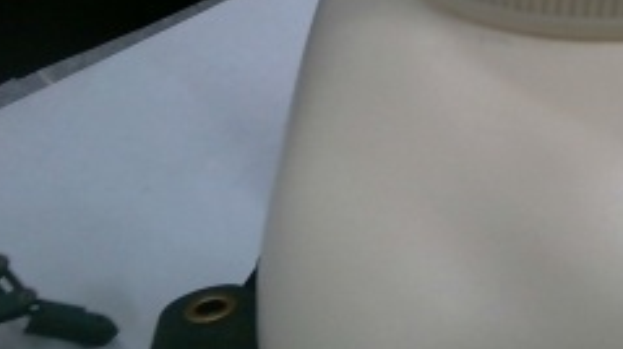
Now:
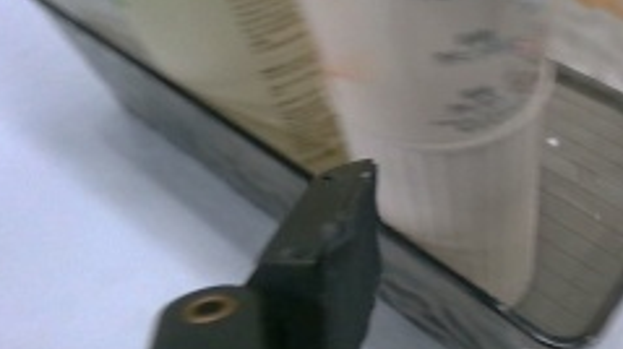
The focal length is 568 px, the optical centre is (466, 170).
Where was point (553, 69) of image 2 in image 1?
out of view
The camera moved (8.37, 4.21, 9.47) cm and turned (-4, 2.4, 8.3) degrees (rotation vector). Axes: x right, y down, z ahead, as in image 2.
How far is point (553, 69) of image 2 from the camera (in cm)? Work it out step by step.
In image 1: out of view, so can't triangulate
Depth by eye ≈ 28.7 cm
